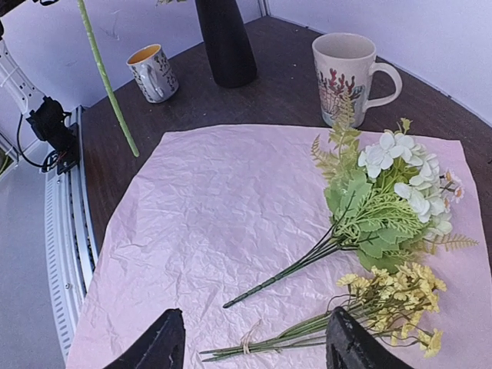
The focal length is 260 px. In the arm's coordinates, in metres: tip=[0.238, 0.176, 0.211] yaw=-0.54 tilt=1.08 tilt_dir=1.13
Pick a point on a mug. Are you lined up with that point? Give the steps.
Mug: at (346, 64)
Where the gripper would land if lowered vertically: (285, 341)
Gap right in the image ≈ 0.116 m
Gap up in the image ≈ 0.291 m
Image right, in the arm's axes = (cos(yaw), sin(yaw)) = (cos(-0.54), sin(-0.54)) = (0.858, -0.514)
Image up, in the arm's axes = (-sin(yaw), cos(yaw)) = (0.514, 0.858)
Move = gap right × image right + gap up × image up = 0.116 × (0.858, -0.514) + 0.291 × (0.514, 0.858) = (0.249, 0.190) m
Target = tip + move = (0.238, 0.176) + (0.249, 0.190) = (0.487, 0.366) m
Length of the move = √(0.249² + 0.190²) = 0.313 m
Lined up (within 0.02 m)? 0.313 ≥ 0.02, so no
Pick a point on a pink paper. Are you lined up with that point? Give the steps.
Pink paper: at (224, 207)
Where the gripper would land if lowered vertically: (285, 341)
Gap right in the image ≈ -0.073 m
Gap up in the image ≈ 0.181 m
Image right, in the arm's axes = (cos(yaw), sin(yaw)) = (cos(-0.54), sin(-0.54)) = (0.858, -0.514)
Image up, in the arm's axes = (-sin(yaw), cos(yaw)) = (0.514, 0.858)
Move = gap right × image right + gap up × image up = -0.073 × (0.858, -0.514) + 0.181 × (0.514, 0.858) = (0.030, 0.193) m
Target = tip + move = (0.238, 0.176) + (0.030, 0.193) = (0.268, 0.369) m
Length of the move = √(0.030² + 0.193²) = 0.195 m
Lined up (within 0.02 m)? 0.195 ≥ 0.02, so no
